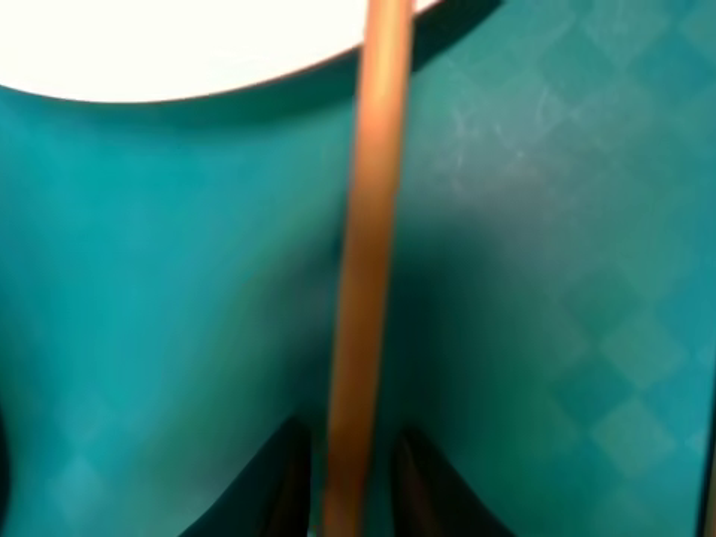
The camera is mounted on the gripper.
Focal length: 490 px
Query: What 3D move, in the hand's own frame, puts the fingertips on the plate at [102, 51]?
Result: left by 4.8 cm, up by 7.0 cm and forward by 3.1 cm
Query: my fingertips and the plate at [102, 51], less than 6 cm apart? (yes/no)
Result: no
